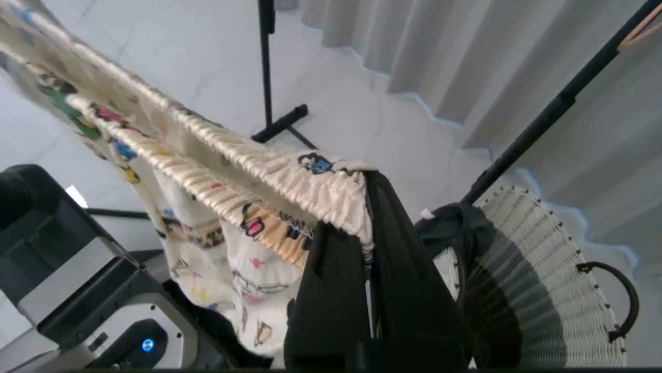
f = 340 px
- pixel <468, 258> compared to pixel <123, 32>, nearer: Pixel <468, 258>.
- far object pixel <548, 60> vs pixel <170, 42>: Pixel <170, 42>.
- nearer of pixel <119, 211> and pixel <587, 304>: Pixel <587, 304>.
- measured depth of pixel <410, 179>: 131.3 cm.
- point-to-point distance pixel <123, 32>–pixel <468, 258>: 172.1 cm.
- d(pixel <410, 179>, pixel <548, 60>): 59.4 cm.
